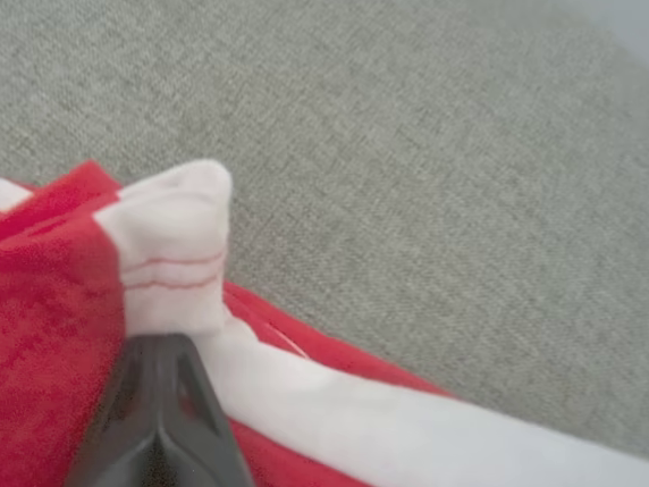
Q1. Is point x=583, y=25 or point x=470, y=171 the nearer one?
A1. Point x=470, y=171.

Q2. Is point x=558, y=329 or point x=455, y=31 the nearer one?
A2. Point x=558, y=329.

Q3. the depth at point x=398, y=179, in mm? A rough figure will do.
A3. Approx. 127 mm.

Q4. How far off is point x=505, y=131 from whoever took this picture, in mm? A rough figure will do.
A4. Approx. 142 mm.

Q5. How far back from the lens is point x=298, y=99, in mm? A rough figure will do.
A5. Approx. 127 mm.

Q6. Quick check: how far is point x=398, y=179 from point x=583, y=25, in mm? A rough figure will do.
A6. Approx. 76 mm.

